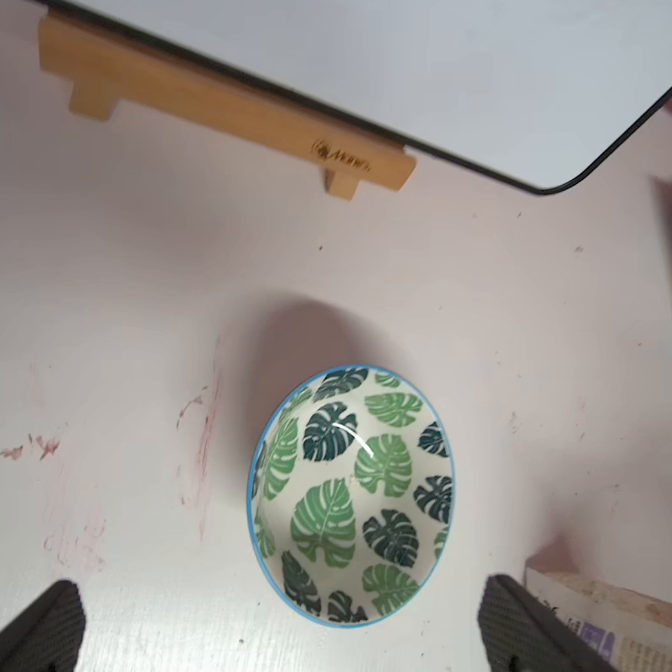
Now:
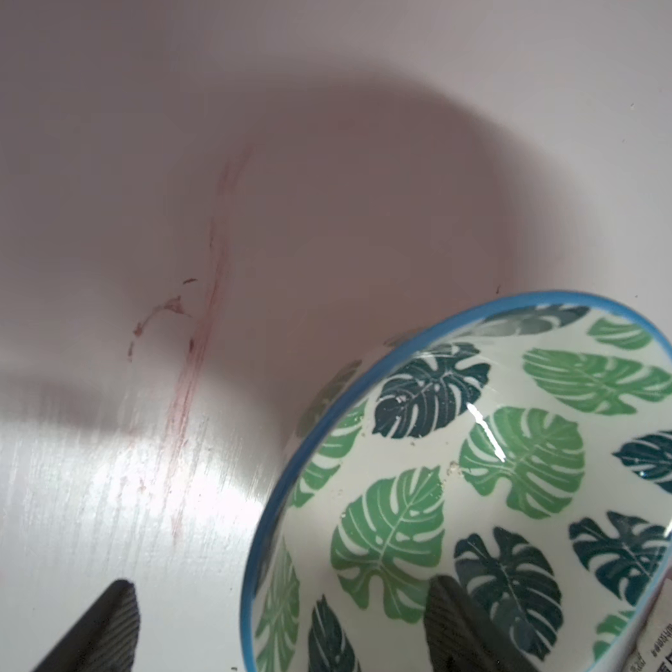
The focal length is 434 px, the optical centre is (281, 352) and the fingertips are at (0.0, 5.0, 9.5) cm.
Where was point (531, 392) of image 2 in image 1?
[376, 424]
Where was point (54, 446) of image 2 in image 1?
[138, 479]
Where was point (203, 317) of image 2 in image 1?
[212, 405]
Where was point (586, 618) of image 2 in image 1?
[429, 539]
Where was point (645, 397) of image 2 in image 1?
[414, 410]
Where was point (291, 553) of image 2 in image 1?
[269, 531]
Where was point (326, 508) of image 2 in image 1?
[284, 504]
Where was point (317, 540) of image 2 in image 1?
[282, 524]
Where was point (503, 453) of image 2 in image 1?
[377, 466]
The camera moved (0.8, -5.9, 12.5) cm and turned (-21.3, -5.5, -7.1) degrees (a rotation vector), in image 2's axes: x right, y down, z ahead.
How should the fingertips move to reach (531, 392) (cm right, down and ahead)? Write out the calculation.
Same point in image 1: (376, 424)
Lens distortion: small
Corrected for the turn = (376, 424) rotated by (21.3, 5.5, 7.1) degrees = (422, 275)
Parallax in y = 275 - 392 = -117 px
Pixels from centre = 275 - 352 = -77 px
Depth = (focal length * move down - pixels from centre * move ahead) / parallax = (434 * (-5.9) - (-77) * 12.5) / (-117) = (-2560.6 - (-962.5)) / (-117) = -1598.1 / (-117) = 13.7 cm
Right of the camera = (x - centre x) * depth / focal length = (531 - 281) * 13.7 / 434 = 7.9 cm
Down from the camera = (y - centre y) * depth / focal length = (392 - 352) * 13.7 / 434 = 1.3 cm
Offset = (right, down, depth) - fingertips = (7.9, 1.3, 13.7) - (0.0, 5.0, 9.5) = (7.9, -3.7, 4.2) cm
Would closing now pinch that exact spot? no
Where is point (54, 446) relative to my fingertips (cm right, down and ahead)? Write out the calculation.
Same point in image 1: (138, 479)
Lens distortion: small
Corrected for the turn = (138, 479) rotated by (21.3, 5.5, 7.1) degrees = (183, 298)
Parallax in y = 298 - 446 = -148 px
Pixels from centre = 298 - 352 = -54 px
Depth = (focal length * move down - pixels from centre * move ahead) / parallax = (434 * (-5.9) - (-54) * 12.5) / (-148) = (-2560.6 - (-675)) / (-148) = -1885.6 / (-148) = 12.7 cm
Right of the camera ≈ -6.6 cm
Down from the camera ≈ 2.6 cm
Offset = (right, down, depth) - fingertips = (-6.6, 2.6, 12.7) - (0.0, 5.0, 9.5) = (-6.6, -2.4, 3.2) cm
Would closing now pinch that exact spot? no
